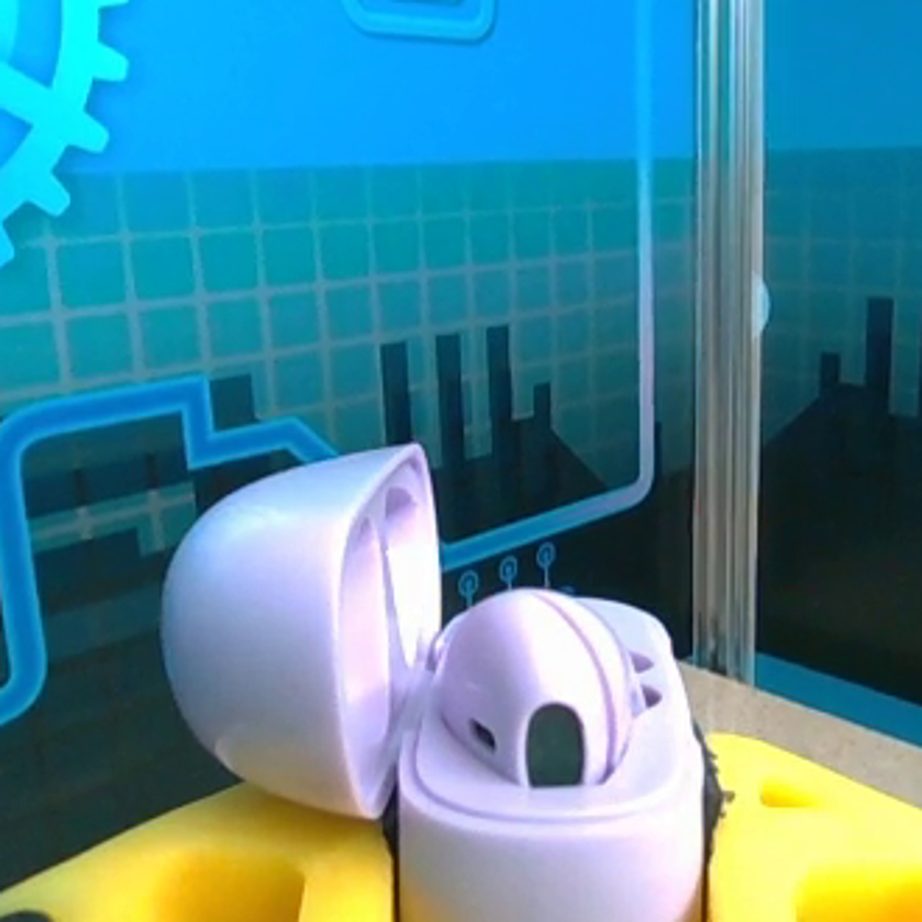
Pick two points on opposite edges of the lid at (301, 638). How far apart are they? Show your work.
Real span: about 2.4 cm
Edges: (301, 467), (301, 803)
Span in the image = 803 - 467 = 336 px
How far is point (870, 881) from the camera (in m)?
0.07
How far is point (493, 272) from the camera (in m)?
0.72
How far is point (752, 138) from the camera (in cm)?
83.1
